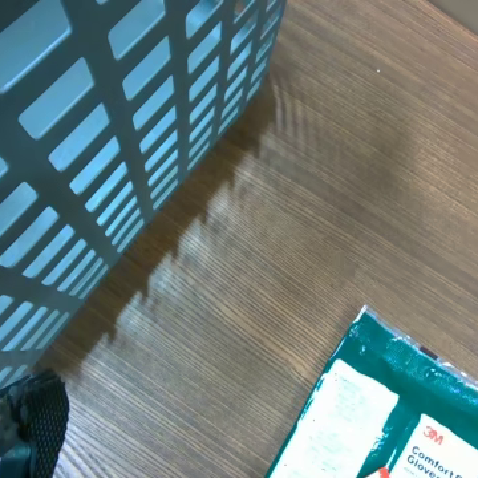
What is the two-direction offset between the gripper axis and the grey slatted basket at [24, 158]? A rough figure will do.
8 centimeters to the left / 4 centimeters up
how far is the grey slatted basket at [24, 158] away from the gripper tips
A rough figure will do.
11 centimeters
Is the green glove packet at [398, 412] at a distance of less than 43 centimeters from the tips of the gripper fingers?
Yep
